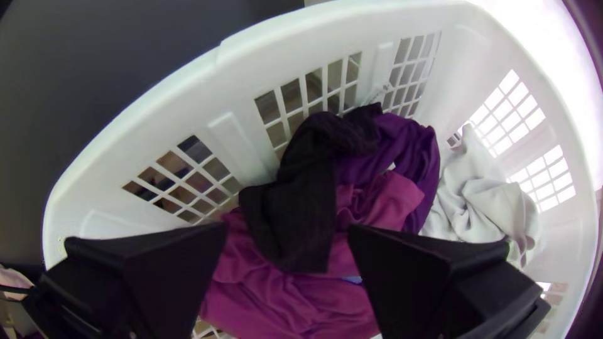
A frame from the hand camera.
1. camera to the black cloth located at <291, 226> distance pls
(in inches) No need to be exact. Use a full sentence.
The range from the camera to the black cloth located at <291, 226> is 7 inches.
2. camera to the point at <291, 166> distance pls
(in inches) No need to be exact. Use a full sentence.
The range from the camera to the point at <291, 166> is 7 inches.
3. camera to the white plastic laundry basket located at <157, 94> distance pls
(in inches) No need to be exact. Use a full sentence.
The range from the camera to the white plastic laundry basket located at <157, 94> is 4 inches.
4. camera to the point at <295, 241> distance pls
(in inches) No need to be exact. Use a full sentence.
The range from the camera to the point at <295, 241> is 6 inches.
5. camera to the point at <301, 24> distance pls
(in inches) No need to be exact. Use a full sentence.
The range from the camera to the point at <301, 24> is 4 inches.
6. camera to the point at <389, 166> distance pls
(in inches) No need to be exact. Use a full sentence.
The range from the camera to the point at <389, 166> is 7 inches.
